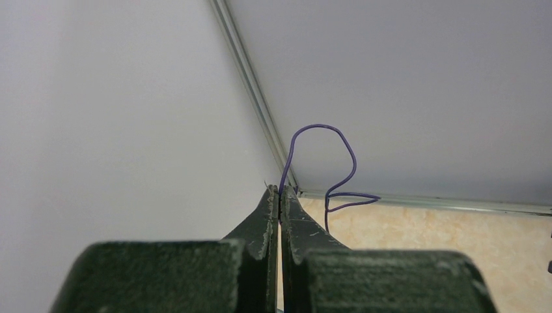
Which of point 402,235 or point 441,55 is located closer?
point 441,55

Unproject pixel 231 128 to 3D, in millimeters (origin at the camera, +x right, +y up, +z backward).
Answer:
(-120, 67, -686)

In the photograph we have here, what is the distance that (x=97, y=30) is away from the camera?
1.381ft

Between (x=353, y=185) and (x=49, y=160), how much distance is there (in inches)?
27.65

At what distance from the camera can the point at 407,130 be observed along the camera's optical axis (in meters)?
0.651

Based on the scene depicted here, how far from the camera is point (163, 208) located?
519mm

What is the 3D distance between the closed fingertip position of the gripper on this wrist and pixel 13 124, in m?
0.382

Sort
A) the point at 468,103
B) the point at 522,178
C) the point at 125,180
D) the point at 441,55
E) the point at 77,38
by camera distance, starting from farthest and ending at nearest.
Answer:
the point at 522,178, the point at 468,103, the point at 441,55, the point at 125,180, the point at 77,38

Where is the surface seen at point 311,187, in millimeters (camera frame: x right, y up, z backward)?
(100, -100, -915)

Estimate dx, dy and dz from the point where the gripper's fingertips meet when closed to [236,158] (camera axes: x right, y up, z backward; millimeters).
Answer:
(-110, 15, -554)

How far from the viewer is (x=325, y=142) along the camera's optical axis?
778 millimetres

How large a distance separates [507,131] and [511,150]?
0.161ft

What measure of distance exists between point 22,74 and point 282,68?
0.485m

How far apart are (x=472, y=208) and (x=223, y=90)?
25.18 inches

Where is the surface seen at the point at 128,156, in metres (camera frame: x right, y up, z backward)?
(-0.251, 0.000, -0.462)

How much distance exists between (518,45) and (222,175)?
61.6cm

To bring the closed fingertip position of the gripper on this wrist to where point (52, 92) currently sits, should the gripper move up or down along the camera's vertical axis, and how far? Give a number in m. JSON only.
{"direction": "up", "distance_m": 0.105}

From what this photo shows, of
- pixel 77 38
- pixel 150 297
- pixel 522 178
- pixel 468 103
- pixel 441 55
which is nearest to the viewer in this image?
pixel 150 297

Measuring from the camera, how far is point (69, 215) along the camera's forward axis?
390mm

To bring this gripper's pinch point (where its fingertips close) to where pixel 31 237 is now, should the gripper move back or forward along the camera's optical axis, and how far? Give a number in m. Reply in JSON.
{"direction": "forward", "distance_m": 0.205}

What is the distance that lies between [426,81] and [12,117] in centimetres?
67.2

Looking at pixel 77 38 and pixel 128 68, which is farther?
pixel 128 68

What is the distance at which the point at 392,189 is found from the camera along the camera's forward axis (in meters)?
0.780

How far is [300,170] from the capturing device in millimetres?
887

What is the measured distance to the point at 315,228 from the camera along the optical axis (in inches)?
3.49

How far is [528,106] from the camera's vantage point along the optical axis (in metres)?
0.520
